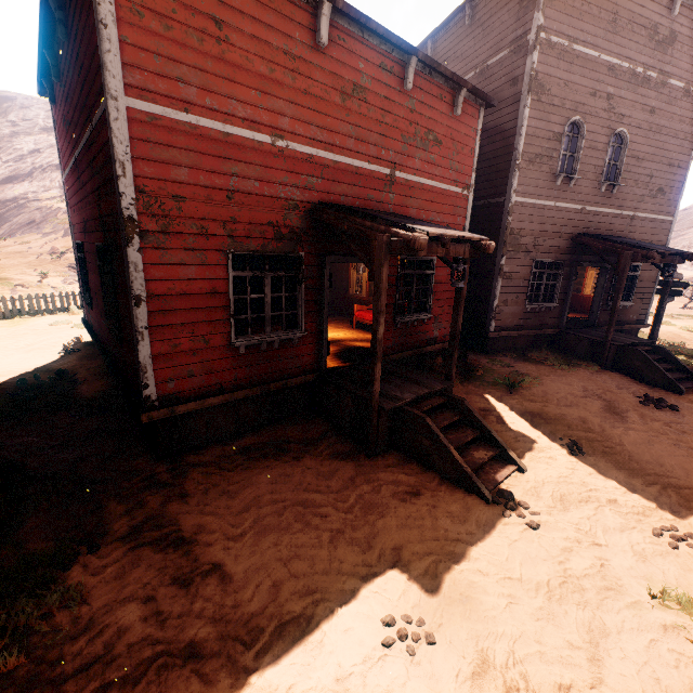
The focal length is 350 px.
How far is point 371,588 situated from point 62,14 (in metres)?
9.40

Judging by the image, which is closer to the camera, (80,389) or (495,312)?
(80,389)

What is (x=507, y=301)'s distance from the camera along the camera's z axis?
11.1 meters

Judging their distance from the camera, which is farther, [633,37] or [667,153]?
[667,153]

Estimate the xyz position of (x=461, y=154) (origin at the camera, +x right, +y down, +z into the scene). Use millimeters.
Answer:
(2842, -4737, 8539)

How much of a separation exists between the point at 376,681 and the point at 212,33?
7.33 meters

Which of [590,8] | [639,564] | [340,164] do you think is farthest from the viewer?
[590,8]

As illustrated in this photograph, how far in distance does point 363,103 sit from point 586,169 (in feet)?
28.0

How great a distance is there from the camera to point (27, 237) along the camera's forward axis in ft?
81.5

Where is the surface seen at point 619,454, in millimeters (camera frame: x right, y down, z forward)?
(4981, 1963, 6312)

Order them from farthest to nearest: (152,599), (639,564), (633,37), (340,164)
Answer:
(633,37) → (340,164) → (639,564) → (152,599)

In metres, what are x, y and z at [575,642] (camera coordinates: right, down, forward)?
(2.07, 2.68, 3.14)

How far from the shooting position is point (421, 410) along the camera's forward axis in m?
6.02

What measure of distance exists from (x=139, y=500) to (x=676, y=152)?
18.3m

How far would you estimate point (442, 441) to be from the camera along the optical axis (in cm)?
533

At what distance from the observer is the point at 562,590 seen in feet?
11.9

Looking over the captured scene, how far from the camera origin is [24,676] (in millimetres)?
2756

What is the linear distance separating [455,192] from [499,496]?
23.3 feet

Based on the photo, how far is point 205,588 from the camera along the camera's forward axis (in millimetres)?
3500

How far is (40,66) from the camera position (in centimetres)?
768

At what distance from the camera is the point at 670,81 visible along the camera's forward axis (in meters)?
11.1

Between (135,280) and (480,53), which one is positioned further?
(480,53)

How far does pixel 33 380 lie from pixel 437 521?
974 centimetres
